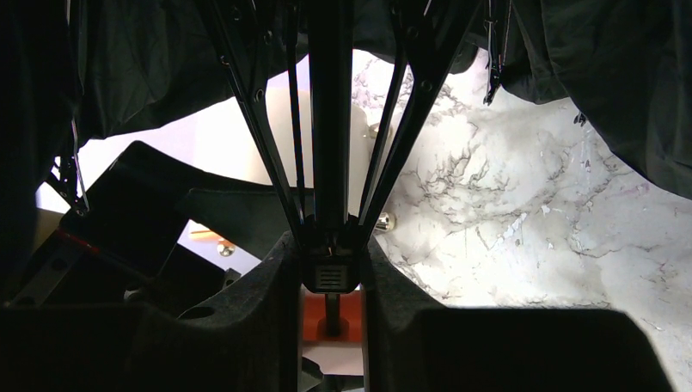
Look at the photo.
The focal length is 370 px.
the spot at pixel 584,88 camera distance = 0.146 meters
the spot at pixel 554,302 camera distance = 0.280 meters
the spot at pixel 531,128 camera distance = 0.300 meters
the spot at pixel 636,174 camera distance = 0.227 meters
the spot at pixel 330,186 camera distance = 0.101 meters
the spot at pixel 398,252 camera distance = 0.490 meters
